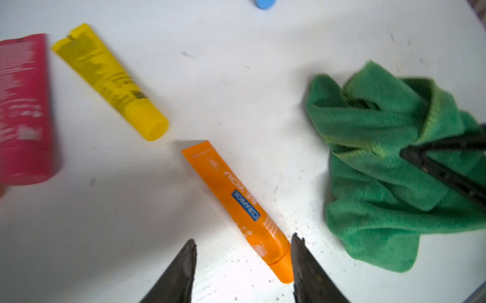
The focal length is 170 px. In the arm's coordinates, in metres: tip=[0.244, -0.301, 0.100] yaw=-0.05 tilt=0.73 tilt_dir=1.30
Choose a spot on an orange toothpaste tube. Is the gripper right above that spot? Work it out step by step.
Orange toothpaste tube: pixel (237, 204)
Going straight down, the gripper lands at: (227, 220)
Gap right in the image ≈ 0.006 m
Gap up in the image ≈ 0.016 m
Image right, in the arm's axes = (cos(yaw), sin(yaw)) = (cos(-0.05), sin(-0.05)) = (0.999, -0.050)
Image up, in the arm's axes = (-sin(yaw), cos(yaw)) = (0.050, 0.999)
Move = gap right · image right + gap up · image up = 0.006 · (0.999, -0.050) + 0.016 · (0.050, 0.999) = (0.007, 0.016) m
Target = tip + move = (0.244, -0.301) + (0.007, 0.016) = (0.251, -0.285) m
Distance to move = √(0.007² + 0.016²) = 0.017 m
Lined up (within 0.02 m)? 0.017 < 0.02, so yes
